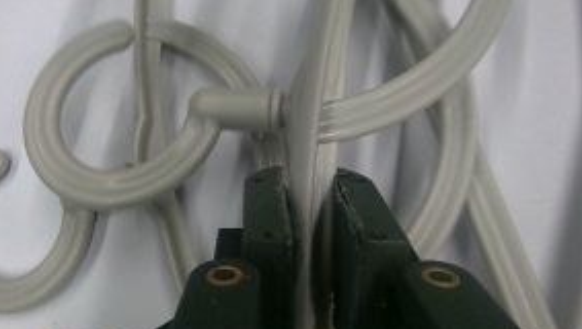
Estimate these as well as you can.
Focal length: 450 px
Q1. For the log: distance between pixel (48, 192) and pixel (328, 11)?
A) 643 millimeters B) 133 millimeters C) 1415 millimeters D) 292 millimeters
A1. B

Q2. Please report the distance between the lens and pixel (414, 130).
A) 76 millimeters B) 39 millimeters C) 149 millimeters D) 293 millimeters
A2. C

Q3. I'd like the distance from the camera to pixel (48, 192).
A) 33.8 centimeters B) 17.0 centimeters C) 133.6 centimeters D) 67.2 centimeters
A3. B

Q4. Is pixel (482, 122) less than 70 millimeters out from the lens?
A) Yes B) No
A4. B

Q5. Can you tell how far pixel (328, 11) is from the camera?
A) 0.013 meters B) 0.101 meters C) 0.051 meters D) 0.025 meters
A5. B

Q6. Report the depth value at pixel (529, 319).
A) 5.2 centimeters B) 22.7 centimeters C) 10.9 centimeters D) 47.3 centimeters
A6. C

